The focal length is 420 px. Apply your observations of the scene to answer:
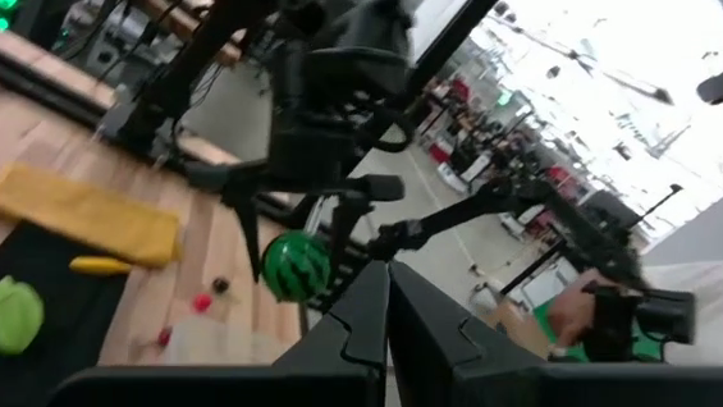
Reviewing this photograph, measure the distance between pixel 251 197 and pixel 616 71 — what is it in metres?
4.590

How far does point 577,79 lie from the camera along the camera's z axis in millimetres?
4417

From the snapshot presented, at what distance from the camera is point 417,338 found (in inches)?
2.92

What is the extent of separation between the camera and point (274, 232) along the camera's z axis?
0.884 m

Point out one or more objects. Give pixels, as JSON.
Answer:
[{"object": "person", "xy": [584, 302]}]

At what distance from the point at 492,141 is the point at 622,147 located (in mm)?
1417

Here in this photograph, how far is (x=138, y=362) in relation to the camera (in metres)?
0.479

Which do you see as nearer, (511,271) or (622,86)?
(622,86)

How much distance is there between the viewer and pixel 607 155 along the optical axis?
4294mm

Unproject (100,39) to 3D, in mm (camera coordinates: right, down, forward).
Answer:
(-1491, -938, 2339)

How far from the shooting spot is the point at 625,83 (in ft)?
12.932

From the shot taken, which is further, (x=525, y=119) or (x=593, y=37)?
(x=525, y=119)

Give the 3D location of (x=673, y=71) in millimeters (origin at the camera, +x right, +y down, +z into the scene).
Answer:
(2743, -1162, 3664)

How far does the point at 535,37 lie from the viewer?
4525 millimetres

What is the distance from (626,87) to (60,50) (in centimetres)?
450.3

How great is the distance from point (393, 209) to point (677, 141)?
264.2 centimetres

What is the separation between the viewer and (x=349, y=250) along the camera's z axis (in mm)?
1009

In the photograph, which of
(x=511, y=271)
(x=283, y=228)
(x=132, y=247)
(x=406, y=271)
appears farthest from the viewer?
(x=511, y=271)
